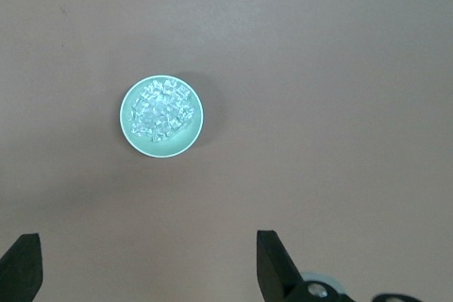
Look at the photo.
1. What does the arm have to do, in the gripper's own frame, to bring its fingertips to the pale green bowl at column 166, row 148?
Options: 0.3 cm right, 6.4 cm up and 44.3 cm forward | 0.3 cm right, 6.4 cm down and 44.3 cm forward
0.3 cm right, 6.4 cm down and 44.3 cm forward
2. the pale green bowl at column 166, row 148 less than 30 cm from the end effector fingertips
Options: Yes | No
No
